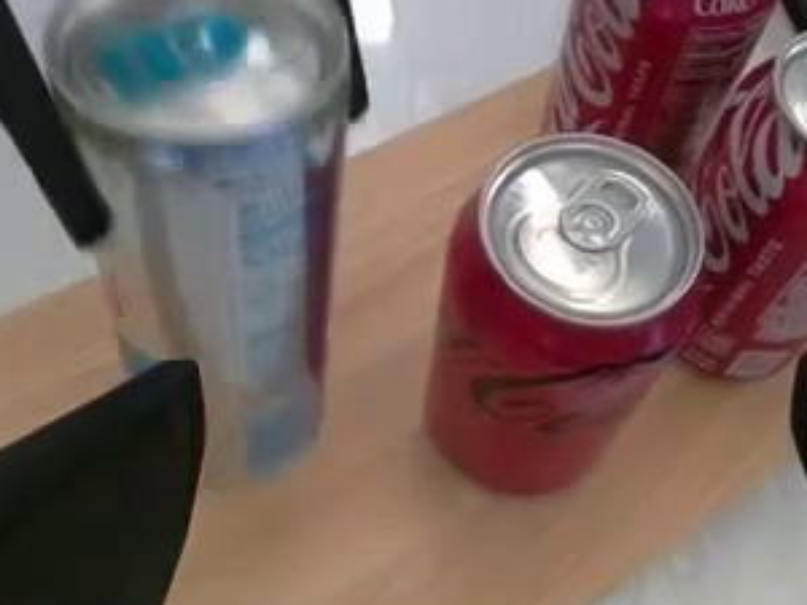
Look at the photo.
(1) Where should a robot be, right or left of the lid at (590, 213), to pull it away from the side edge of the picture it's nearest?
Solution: Left
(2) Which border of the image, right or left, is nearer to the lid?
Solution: Right
